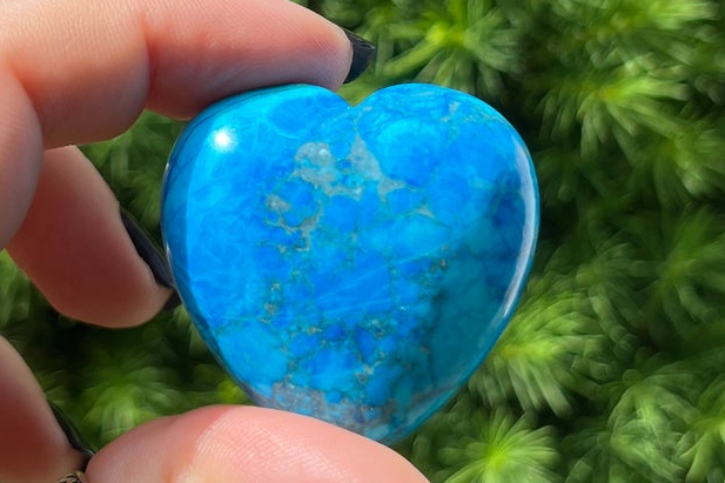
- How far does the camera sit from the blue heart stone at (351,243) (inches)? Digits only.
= 8.3
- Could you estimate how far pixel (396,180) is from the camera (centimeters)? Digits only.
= 21.2
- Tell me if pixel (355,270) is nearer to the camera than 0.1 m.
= Nope.
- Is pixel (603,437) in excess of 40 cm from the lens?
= Nope.
